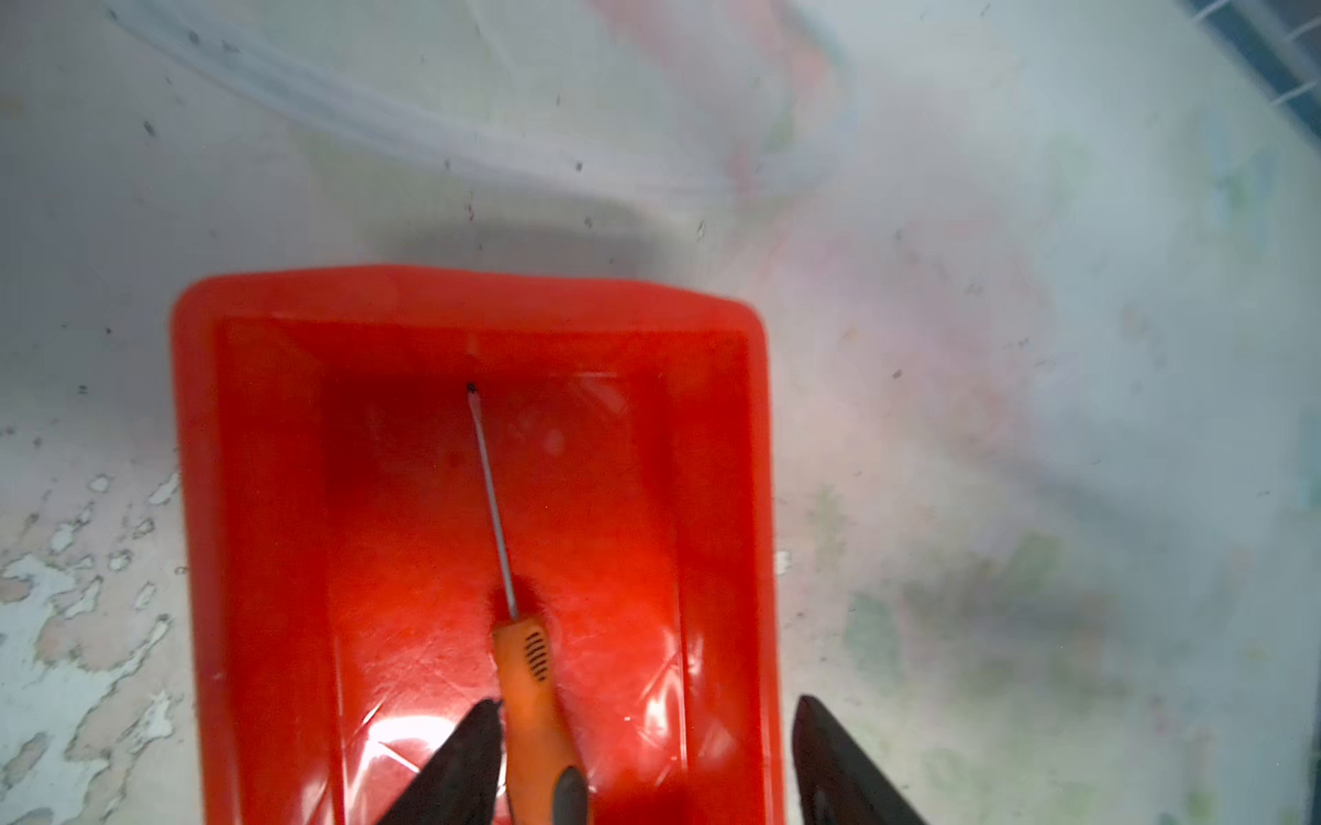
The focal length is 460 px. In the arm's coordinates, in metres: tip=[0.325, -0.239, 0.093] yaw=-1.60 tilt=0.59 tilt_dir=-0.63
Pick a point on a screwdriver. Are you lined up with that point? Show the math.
Screwdriver: at (528, 678)
Going straight down, the gripper lands at: (564, 599)
Error right in the image: about -0.013 m
Error up in the image: about -0.021 m
Image right, in the arm's axes = (cos(yaw), sin(yaw)) = (cos(-1.60), sin(-1.60)) = (-0.029, -1.000)
Image up, in the arm's axes = (-sin(yaw), cos(yaw)) = (1.000, -0.029)
Move = error right * image right + error up * image up = -0.013 * (-0.029, -1.000) + (-0.021) * (1.000, -0.029) = (-0.021, 0.014) m
New position = tip + move = (0.325, -0.239) + (-0.021, 0.014) = (0.304, -0.225) m
Distance to move = sqrt((-0.021)^2 + 0.014^2) = 0.025 m
Lined up (within 0.02 m)? 0.025 >= 0.02, so no
